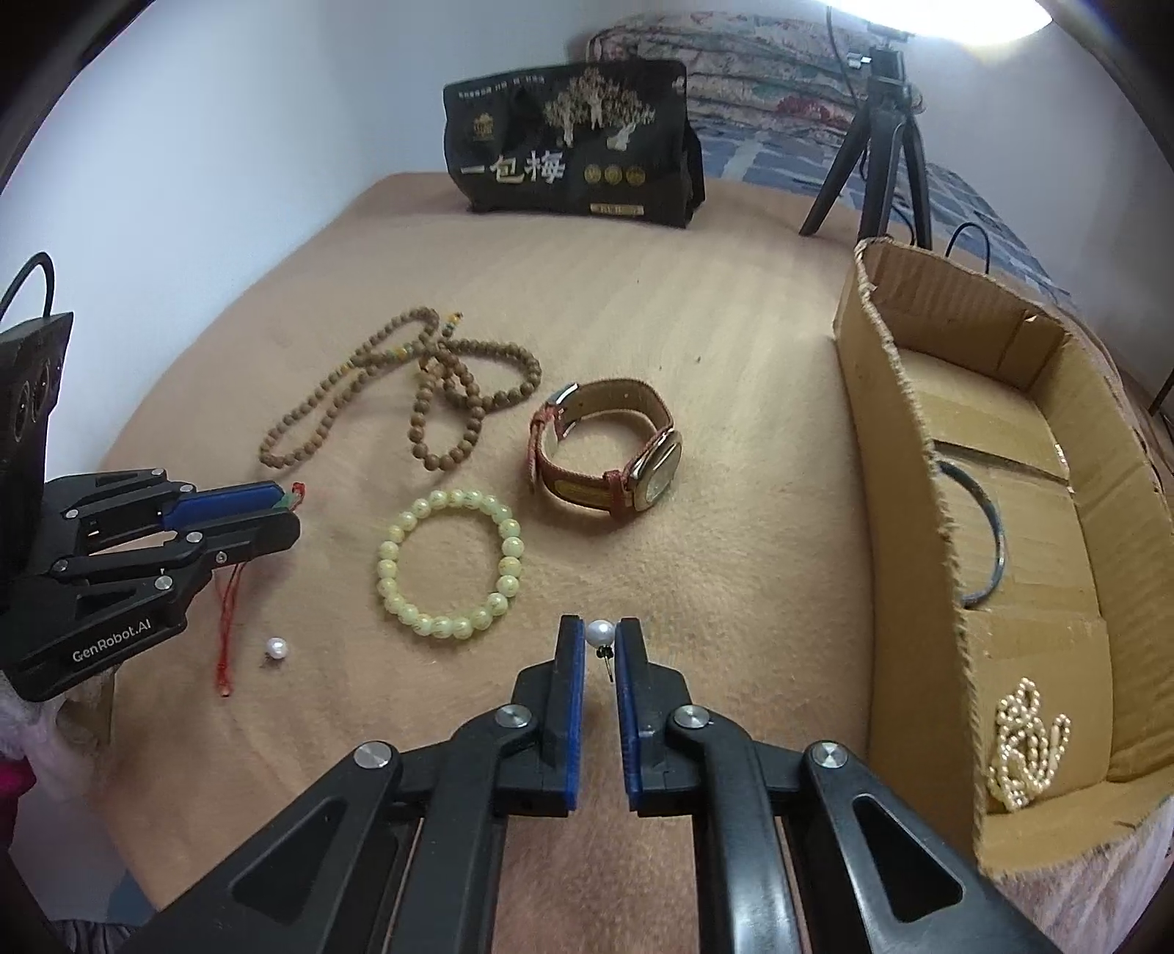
Query: Should the operator aim the camera further left or right to push the cardboard box at <955, 369> out of the frame sooner?
Result: left
Query: Suppose a robot drags the cardboard box at <955, 369> a little to the right. Relative to the image, is that toward the centre or away from the centre?
Result: away from the centre
Query: Which of the pearl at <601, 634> or the brown watch survives longer if the picture is cropped upward from its bottom?
Result: the brown watch
